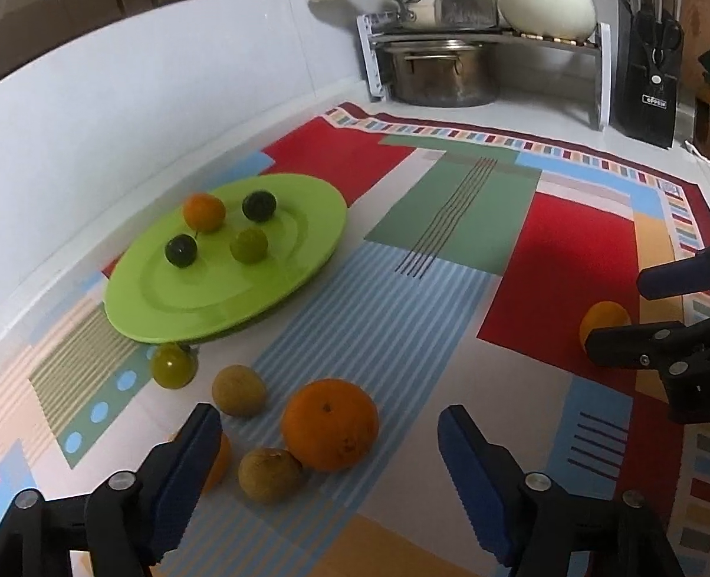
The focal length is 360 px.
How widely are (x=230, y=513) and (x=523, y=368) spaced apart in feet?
0.539

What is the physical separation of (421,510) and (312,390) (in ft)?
0.233

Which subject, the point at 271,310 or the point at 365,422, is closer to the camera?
the point at 365,422

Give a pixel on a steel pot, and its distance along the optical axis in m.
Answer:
(440, 74), 0.483 m

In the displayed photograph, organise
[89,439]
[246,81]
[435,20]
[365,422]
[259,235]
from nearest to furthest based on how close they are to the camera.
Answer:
[365,422]
[89,439]
[259,235]
[246,81]
[435,20]

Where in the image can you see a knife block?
[652,86]

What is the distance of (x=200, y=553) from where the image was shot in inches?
4.86

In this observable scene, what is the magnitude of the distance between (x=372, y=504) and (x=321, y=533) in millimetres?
26

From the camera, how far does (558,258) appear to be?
0.755 ft

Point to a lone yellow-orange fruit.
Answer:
(603, 320)

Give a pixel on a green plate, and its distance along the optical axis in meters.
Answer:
(192, 298), 0.253 meters

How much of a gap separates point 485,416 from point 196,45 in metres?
0.451

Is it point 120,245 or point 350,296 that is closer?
point 350,296

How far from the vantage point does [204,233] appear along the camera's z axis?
322 millimetres

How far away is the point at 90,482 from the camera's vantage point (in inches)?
5.98

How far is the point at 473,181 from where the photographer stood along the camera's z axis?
12.80 inches

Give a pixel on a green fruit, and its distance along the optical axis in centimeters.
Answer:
(173, 366), 19.0 centimeters

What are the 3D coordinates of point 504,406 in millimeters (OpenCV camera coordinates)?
(74, 56, 160)

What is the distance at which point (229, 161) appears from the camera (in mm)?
401

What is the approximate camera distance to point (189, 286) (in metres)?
0.267

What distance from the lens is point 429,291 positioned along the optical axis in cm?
22.6

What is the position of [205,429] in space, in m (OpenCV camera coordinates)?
(-0.041, 0.039, 0.089)
